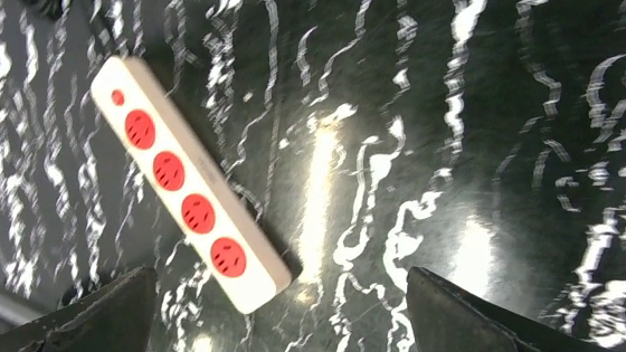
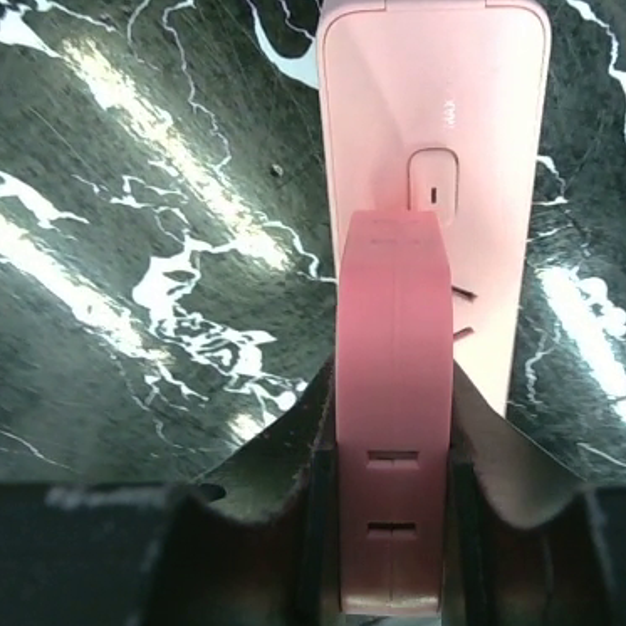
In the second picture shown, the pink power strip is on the right.
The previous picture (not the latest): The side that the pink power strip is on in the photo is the left.
